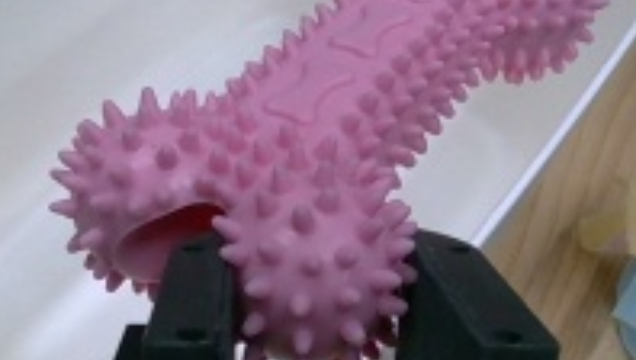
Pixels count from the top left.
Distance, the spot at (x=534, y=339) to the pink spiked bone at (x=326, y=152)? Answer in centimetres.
3.7 cm
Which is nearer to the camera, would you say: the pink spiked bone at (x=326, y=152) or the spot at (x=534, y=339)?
the spot at (x=534, y=339)
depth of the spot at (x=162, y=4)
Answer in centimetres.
30.3 cm
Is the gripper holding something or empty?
It has a pink object between its jaws.
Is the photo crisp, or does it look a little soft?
It looks a little soft, with fine details slightly blurred.
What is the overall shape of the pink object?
It is shaped like a bone, with rounded lobes at the end and a long middle section.
